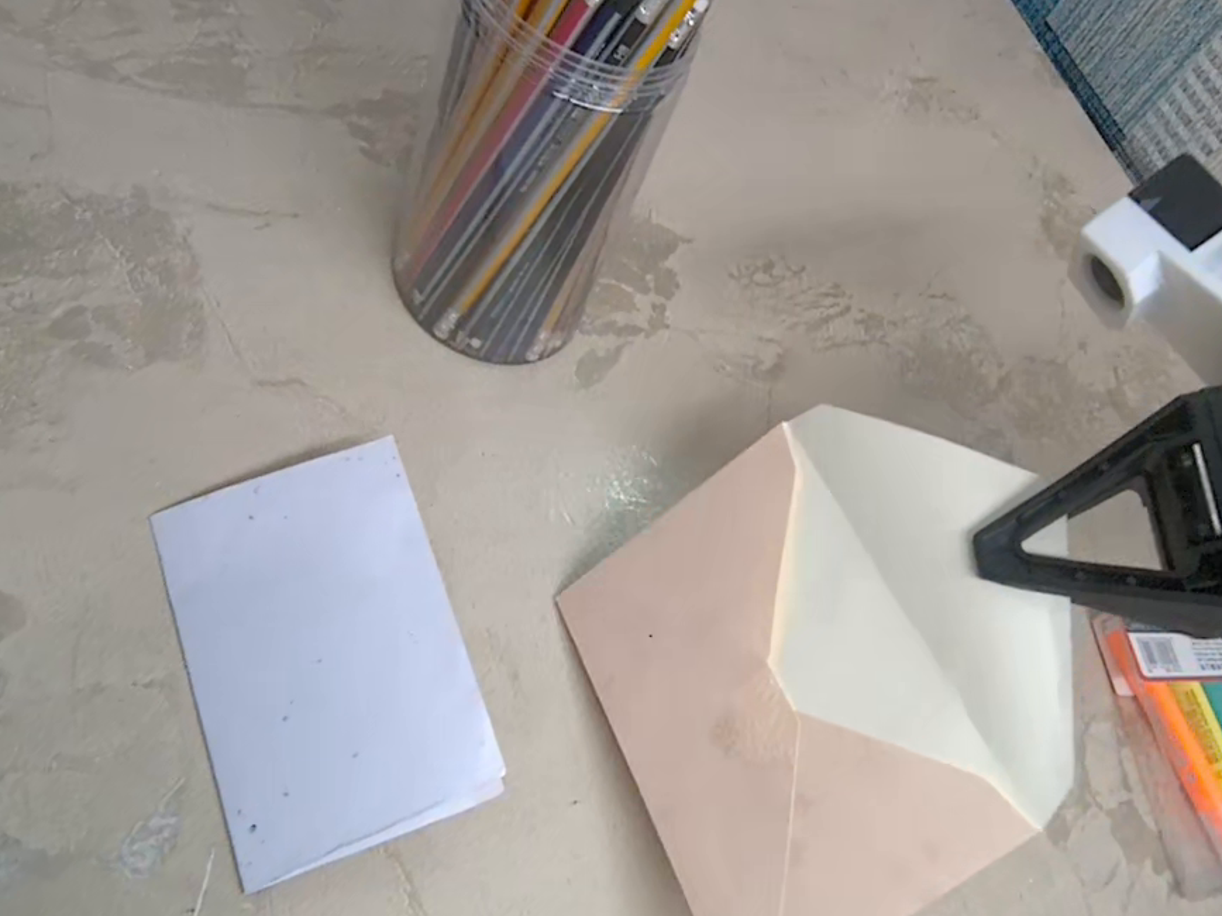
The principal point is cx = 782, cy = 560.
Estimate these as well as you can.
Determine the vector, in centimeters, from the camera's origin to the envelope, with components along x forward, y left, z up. (30.9, -3.4, -5.1)
